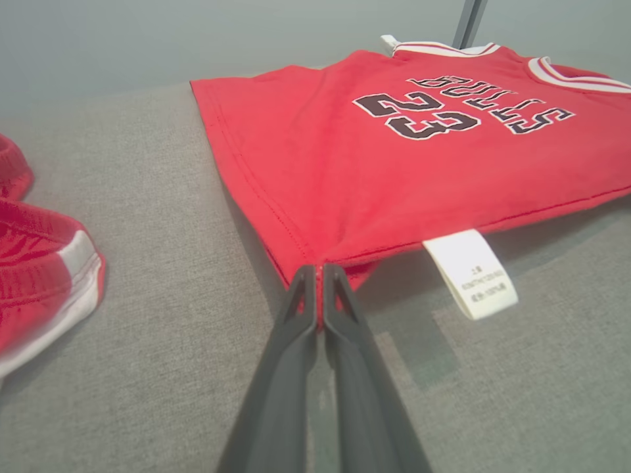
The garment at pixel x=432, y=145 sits 8.5 in from the camera.
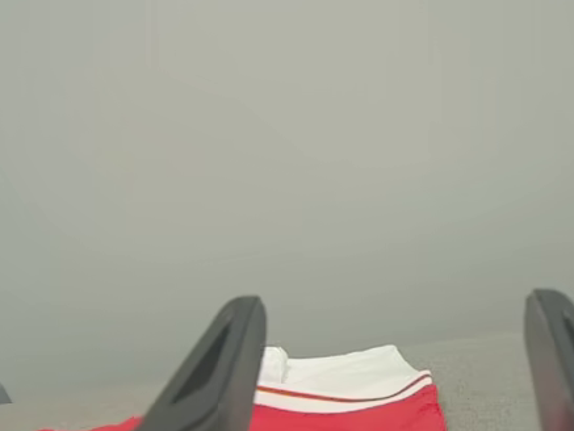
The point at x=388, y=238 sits 31.3 in from the camera.
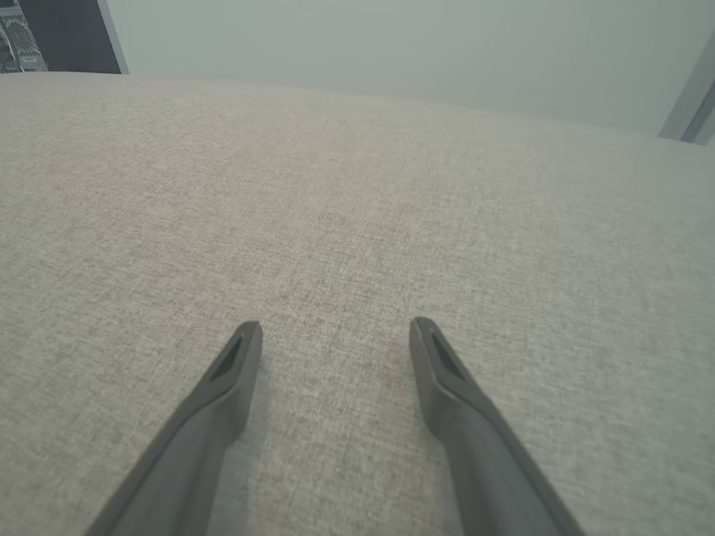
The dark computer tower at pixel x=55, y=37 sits 37.1 in from the camera.
